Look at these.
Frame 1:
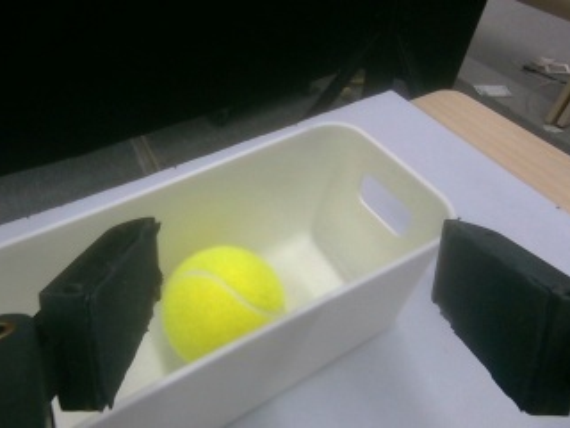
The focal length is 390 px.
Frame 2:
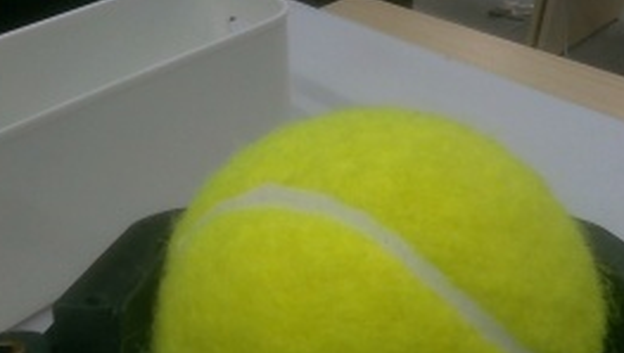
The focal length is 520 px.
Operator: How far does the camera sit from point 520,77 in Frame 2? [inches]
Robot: 17.4 in, roughly.
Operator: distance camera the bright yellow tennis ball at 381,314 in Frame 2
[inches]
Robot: Roughly 1.9 in.
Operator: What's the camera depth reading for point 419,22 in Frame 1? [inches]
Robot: Point 419,22 in Frame 1 sits about 47.7 in away.
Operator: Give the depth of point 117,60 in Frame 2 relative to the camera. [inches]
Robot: Around 12.1 in.
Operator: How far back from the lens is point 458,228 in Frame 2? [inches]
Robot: That's 2.0 in.
